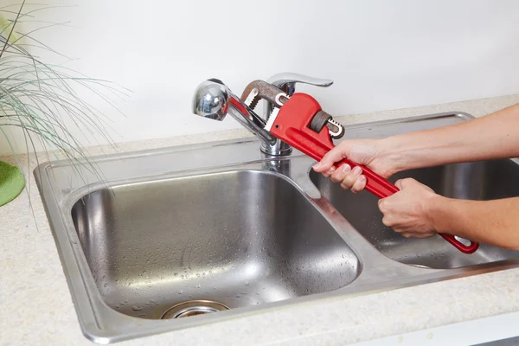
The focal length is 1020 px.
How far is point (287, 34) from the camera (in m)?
1.72
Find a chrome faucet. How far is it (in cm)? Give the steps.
Position in the image: (241, 112)
Edge pixels: (193, 105), (329, 85)
Size in pixels = √((329 − 193)² + (105 − 85)²) = 137 px
Actual size ≈ 21.0 cm
Depth = focal length × actual size ÷ size in pixels = 1020 × 21.0 ÷ 137 = 156.4 cm
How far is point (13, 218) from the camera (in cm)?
146.1
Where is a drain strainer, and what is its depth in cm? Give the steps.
Position in the image: (193, 309)
Edge pixels: (163, 315), (227, 307)
Size in pixels = √((227 − 163)² + (315 − 307)²) = 64 px
Actual size ≈ 10.1 cm
Depth = focal length × actual size ÷ size in pixels = 1020 × 10.1 ÷ 64 = 161.0 cm
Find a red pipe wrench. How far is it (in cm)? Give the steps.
Position in the image: (317, 143)
Edge pixels: (268, 98), (472, 252)
Size in pixels = √((472 − 268)² + (252 − 98)²) = 256 px
Actual size ≈ 39.0 cm
Depth = focal length × actual size ÷ size in pixels = 1020 × 39.0 ÷ 256 = 155.4 cm
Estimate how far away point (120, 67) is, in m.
1.64
